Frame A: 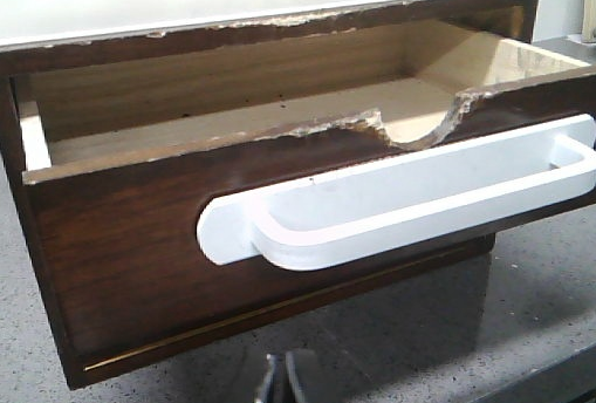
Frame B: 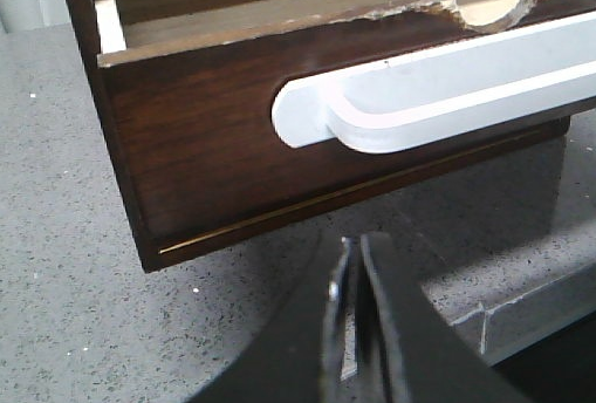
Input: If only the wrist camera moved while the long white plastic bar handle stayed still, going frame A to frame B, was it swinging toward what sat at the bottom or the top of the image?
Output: the bottom
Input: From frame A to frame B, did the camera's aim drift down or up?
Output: down
